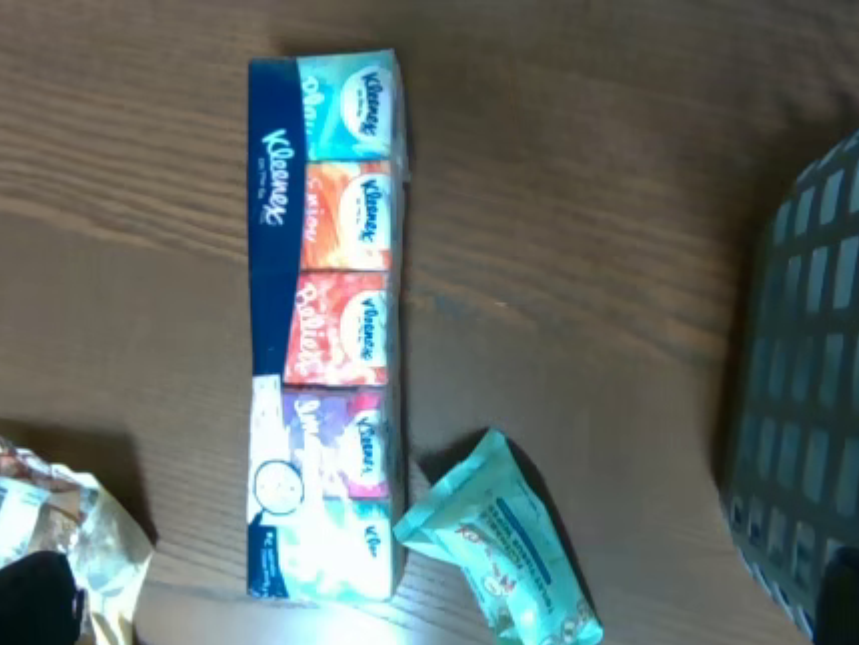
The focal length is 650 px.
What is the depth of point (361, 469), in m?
0.314
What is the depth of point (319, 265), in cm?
31.5
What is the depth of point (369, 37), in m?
0.369
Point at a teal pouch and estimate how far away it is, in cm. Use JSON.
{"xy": [481, 527], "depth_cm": 31.9}
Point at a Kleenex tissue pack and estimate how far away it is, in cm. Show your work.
Position in the image: (325, 119)
Edge pixels: (325, 597), (327, 57)
Span in pixels = √((327 − 325)² + (597 − 57)²) = 540 px
Physical span ≈ 26.4 cm
Depth = focal length × physical span / span in pixels = 650 × 26.4 / 540 = 31.8 cm
